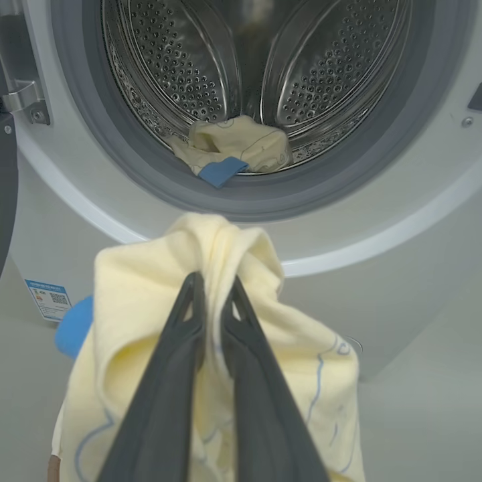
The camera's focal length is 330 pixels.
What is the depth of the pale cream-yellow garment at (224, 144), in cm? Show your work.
Real size ≈ 14.6 cm
Opposite edges: (170, 146), (288, 143)
Size in pixels = √((288 - 170)² + (146 - 143)²) = 118 px
Distance from the camera = focal length · real size / size in pixels = 330 · 14.6 / 118 = 40.8 cm
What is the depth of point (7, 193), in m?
0.291
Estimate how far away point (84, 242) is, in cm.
39.1
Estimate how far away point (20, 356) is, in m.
0.543
